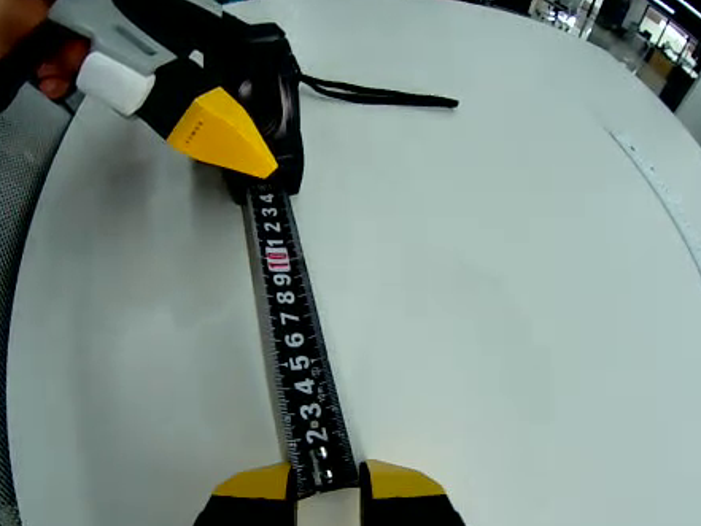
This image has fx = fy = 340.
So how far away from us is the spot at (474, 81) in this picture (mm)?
284 millimetres
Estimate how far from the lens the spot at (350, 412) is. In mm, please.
128 millimetres
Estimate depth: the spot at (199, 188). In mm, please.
185 millimetres
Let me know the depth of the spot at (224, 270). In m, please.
0.157 metres
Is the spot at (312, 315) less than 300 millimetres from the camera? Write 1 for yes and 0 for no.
1
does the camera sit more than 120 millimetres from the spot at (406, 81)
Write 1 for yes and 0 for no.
1
